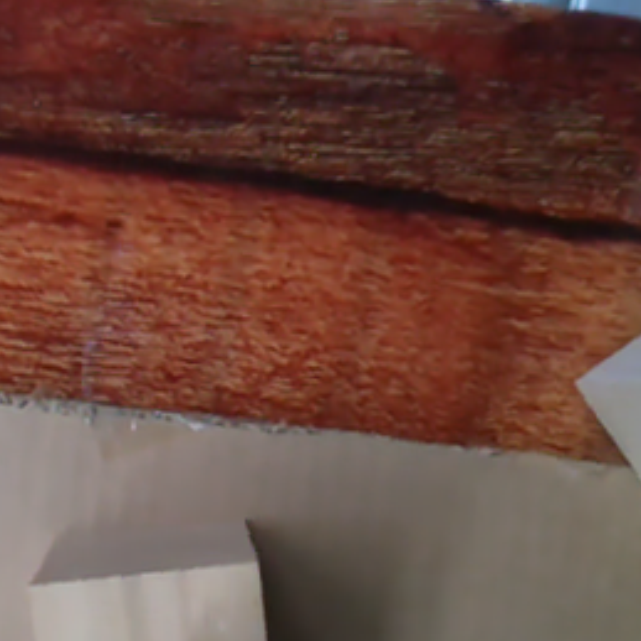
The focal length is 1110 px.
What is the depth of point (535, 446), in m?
0.34
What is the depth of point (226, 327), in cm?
34.0
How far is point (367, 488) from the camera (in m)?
0.34
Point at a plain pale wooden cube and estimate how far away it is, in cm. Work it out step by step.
Pixel: (147, 605)
Endpoints: (34, 623), (264, 613)
Size in pixels = √((264 − 34)² + (623 − 613)²) = 230 px
True size ≈ 5.8 cm
Distance from the camera = focal length × true size ÷ size in pixels = 1110 × 5.8 ÷ 230 = 28.0 cm
